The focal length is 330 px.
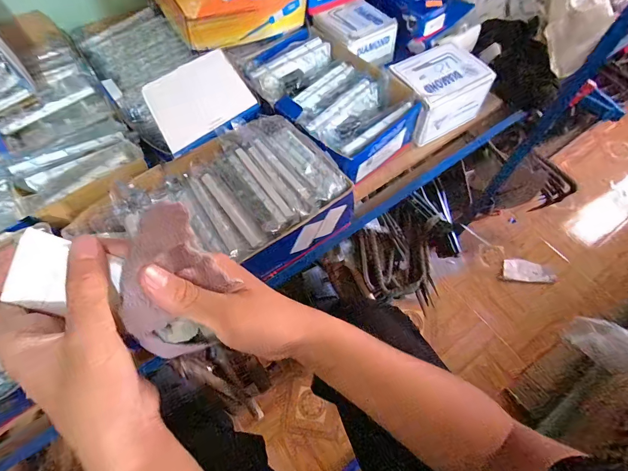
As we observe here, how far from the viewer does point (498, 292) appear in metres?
1.14

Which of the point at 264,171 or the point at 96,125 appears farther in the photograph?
the point at 96,125

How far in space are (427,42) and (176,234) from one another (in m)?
0.50

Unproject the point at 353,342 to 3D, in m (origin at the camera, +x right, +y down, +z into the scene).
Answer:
(0.032, 0.087, 0.271)

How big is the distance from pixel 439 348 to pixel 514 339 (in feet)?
0.83

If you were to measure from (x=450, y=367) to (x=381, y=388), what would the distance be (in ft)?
2.87

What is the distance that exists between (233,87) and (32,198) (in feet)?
0.86

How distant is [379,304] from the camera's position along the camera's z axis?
91.5 cm

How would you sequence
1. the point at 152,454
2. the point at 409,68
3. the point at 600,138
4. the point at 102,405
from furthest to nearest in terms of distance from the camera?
1. the point at 600,138
2. the point at 409,68
3. the point at 152,454
4. the point at 102,405

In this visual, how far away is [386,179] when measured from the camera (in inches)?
19.25

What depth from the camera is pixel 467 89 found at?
447mm

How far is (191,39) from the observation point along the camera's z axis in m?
0.43

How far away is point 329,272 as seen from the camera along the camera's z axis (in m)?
0.99

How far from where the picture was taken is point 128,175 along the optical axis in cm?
38.9

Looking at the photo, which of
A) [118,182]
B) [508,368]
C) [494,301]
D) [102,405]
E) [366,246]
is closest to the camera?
[102,405]

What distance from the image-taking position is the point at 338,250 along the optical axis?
94.4 cm

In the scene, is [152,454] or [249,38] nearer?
[152,454]

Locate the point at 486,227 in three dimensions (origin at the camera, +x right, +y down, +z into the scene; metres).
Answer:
(0.635, -0.029, 1.220)

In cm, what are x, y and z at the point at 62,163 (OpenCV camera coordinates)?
(-28.6, -8.2, 37.7)

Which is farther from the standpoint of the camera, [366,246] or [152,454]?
[366,246]

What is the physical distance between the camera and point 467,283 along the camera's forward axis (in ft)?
3.77

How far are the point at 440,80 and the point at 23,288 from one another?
19.27 inches

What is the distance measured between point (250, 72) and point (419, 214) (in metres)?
0.67
